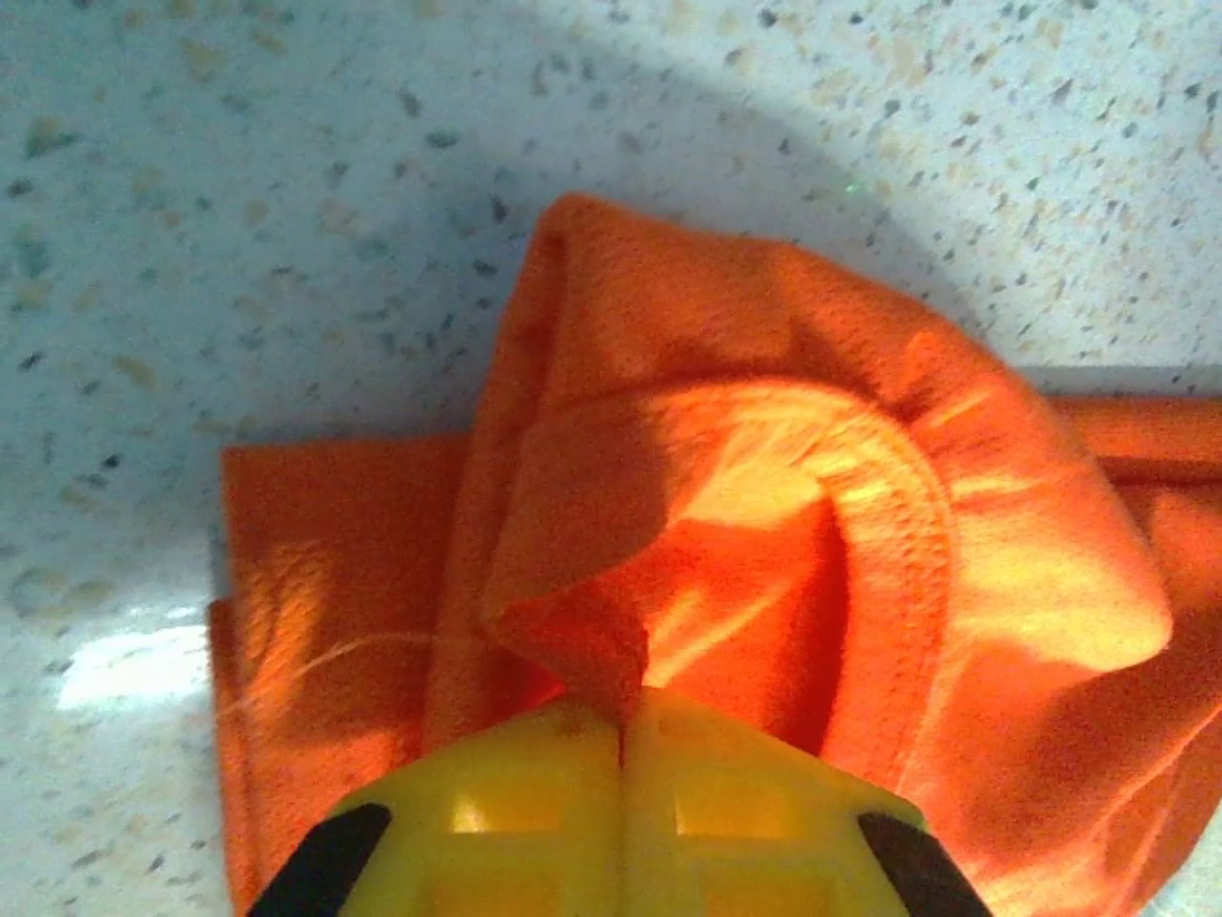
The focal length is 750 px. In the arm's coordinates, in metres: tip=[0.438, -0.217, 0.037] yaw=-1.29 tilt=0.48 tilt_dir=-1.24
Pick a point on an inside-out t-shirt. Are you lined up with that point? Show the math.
Inside-out t-shirt: at (764, 497)
Going straight down, the gripper lands at: (550, 626)
Gap right in the image: about 0.024 m
Gap up in the image: about 0.024 m
Image right, in the arm's axes = (cos(yaw), sin(yaw)) = (cos(-1.29), sin(-1.29)) = (0.277, -0.961)
Image up, in the arm's axes = (-sin(yaw), cos(yaw)) = (0.961, 0.277)
Move = gap right * image right + gap up * image up = 0.024 * (0.277, -0.961) + 0.024 * (0.961, 0.277) = (0.030, -0.016) m
New position = tip + move = (0.438, -0.217) + (0.030, -0.016) = (0.468, -0.233) m
Distance to move = sqrt(0.030^2 + (-0.016)^2) = 0.034 m
Lined up (within 0.02 m)? 0.034 >= 0.02, so no
